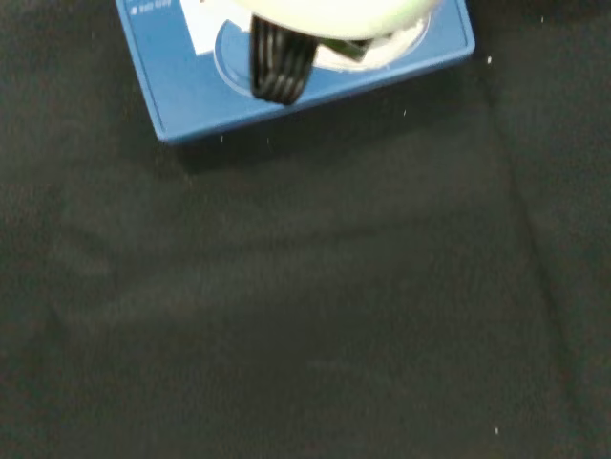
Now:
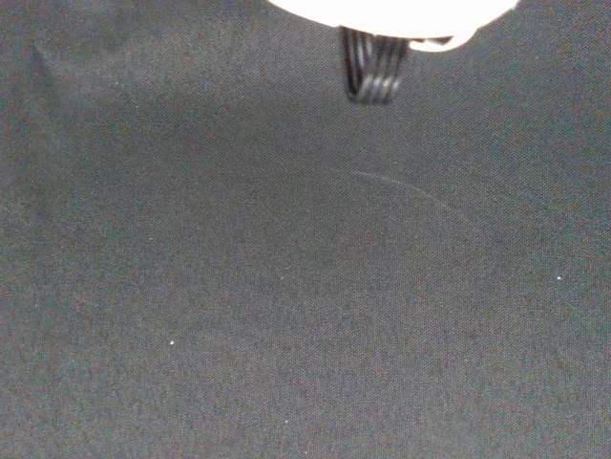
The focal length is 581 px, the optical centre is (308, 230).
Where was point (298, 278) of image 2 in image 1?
out of view
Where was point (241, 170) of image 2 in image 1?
[216, 375]
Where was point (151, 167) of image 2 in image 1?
[142, 385]
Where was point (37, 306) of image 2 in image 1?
out of view
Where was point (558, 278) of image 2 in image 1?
[493, 428]
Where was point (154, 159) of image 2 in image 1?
[145, 378]
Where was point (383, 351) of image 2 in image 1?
out of view
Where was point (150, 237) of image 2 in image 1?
[143, 446]
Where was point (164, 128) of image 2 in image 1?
[152, 351]
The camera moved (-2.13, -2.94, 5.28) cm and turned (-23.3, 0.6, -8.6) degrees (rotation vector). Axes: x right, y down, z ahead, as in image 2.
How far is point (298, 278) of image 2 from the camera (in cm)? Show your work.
Same point in image 1: out of view, so can't triangulate
Depth by eye ≈ 22.2 cm
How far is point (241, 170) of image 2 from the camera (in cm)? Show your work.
Same point in image 1: (216, 375)
Lens distortion: small
With the camera's turn undone = (216, 375) rotated by (23.3, -0.6, 8.6) degrees = (208, 120)
Disparity in y = 120 - 170 = -50 px
Pixels from centre = 120 - 230 = -110 px
Depth = (focal length * move down - pixels from centre * move ahead) / disparity = (581 * (-2.94) - (-110) * 5.28) / (-50) = (-1708.14 - (-580.8)) / (-50) = -1127.34 / (-50) = 22.5 cm
